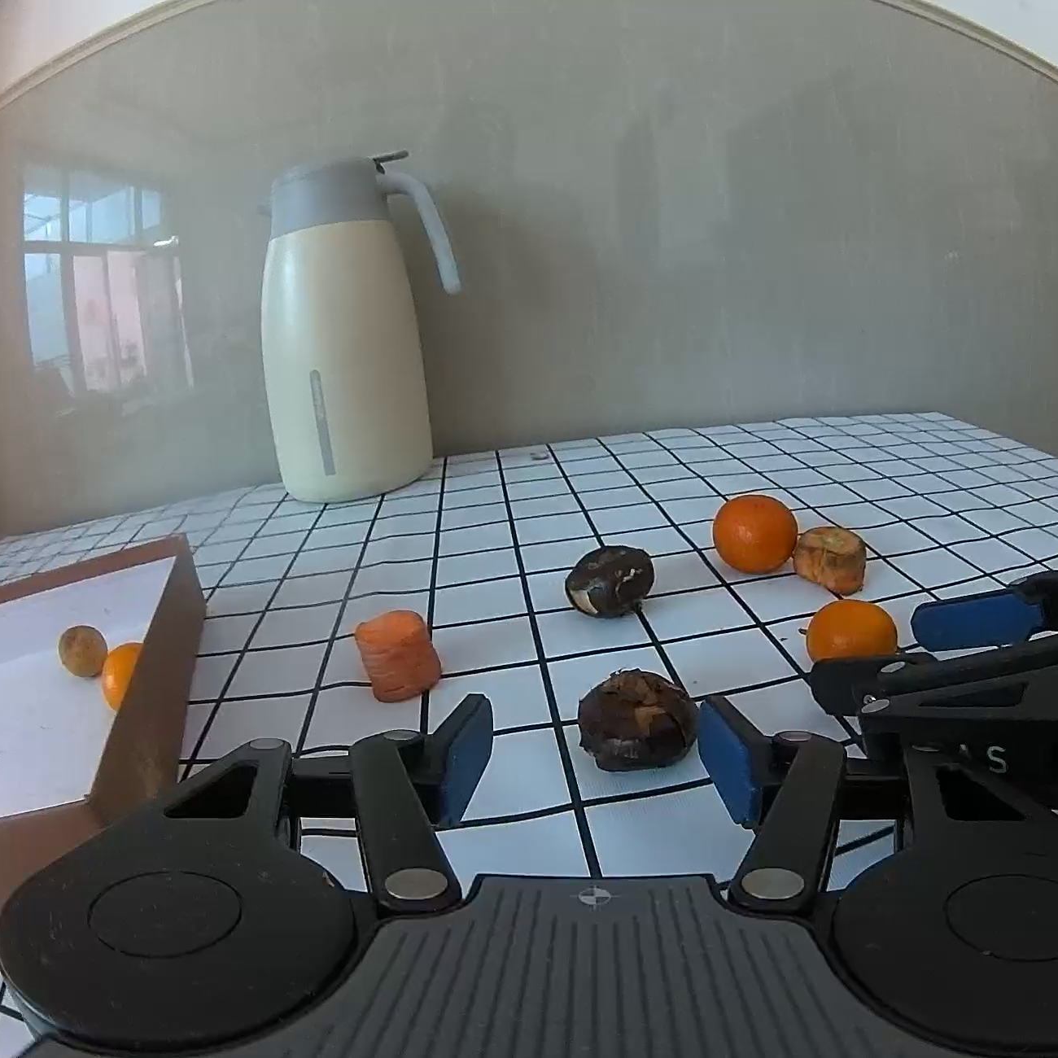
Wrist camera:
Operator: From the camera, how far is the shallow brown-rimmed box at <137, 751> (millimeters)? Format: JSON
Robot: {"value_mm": 142}
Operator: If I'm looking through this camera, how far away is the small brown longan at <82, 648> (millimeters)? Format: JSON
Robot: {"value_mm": 212}
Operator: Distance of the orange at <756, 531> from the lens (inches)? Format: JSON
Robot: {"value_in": 11.1}
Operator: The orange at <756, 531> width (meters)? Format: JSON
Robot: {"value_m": 0.042}
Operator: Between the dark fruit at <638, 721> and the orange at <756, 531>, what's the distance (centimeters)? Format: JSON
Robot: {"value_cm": 13.9}
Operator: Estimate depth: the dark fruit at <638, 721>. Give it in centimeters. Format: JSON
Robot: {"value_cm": 17.3}
